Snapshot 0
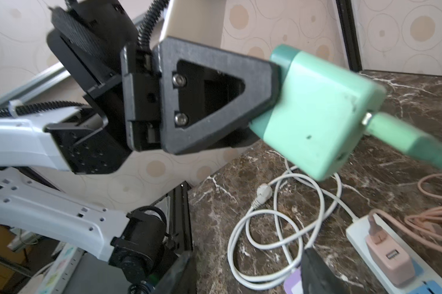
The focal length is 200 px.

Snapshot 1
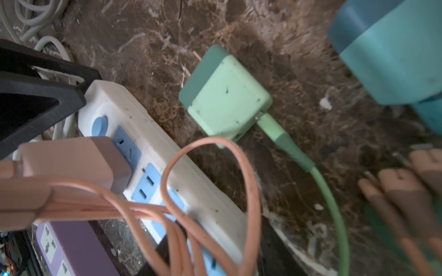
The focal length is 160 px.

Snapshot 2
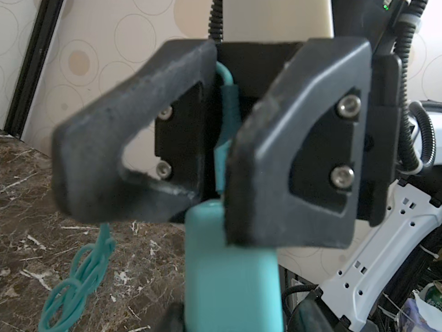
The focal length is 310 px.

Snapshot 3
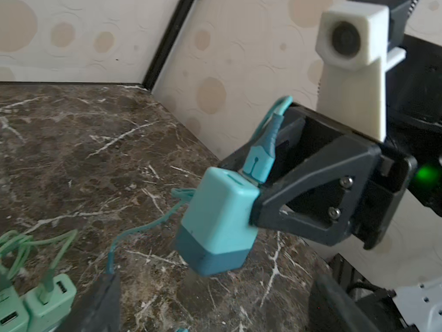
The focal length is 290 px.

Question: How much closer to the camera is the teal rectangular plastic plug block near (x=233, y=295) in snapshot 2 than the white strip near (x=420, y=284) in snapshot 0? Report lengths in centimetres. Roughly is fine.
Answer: 14

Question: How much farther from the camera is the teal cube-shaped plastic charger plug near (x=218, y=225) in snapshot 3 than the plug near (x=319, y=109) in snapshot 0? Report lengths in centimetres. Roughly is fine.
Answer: 6

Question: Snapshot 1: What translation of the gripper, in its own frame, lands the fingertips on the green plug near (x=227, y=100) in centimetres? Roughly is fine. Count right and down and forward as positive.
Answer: (1, -7, 2)

